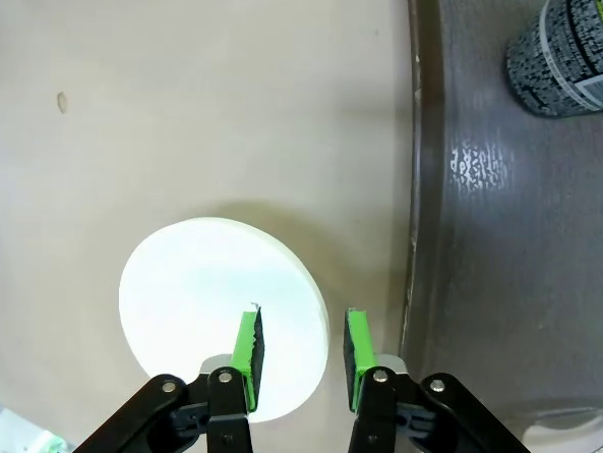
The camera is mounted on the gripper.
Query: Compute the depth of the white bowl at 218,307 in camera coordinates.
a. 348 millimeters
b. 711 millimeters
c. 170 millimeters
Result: c
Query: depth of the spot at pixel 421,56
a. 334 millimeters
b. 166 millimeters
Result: b
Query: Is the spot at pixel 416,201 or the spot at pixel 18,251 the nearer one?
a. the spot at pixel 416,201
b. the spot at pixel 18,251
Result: a
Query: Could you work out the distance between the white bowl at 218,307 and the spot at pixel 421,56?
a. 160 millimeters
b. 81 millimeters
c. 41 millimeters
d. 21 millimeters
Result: a
